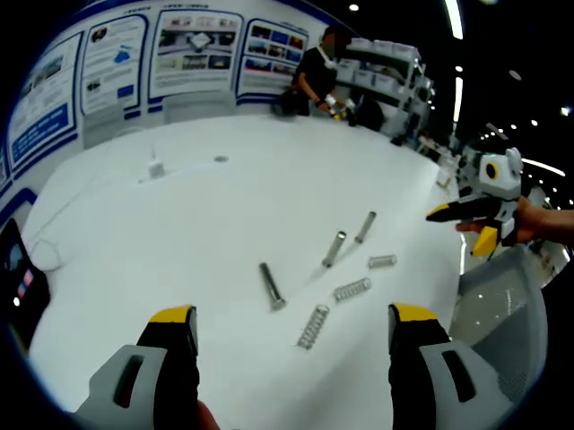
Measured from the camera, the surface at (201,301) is 17.9 cm away.
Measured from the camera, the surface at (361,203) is 40.1 cm away.
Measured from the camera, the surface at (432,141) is 407.5 cm away.
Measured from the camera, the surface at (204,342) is 14.5 cm away.
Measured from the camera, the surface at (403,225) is 36.7 cm away.
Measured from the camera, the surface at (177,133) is 59.5 cm away.
